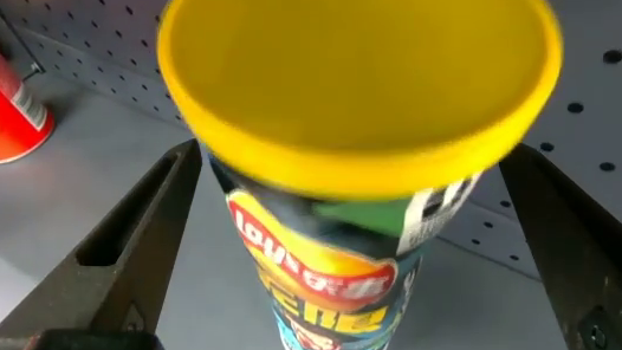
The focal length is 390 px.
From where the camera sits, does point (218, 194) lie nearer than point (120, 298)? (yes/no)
No
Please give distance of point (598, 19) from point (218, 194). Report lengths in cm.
24.2
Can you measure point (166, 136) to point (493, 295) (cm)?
27.1
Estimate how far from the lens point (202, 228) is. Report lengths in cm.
27.4
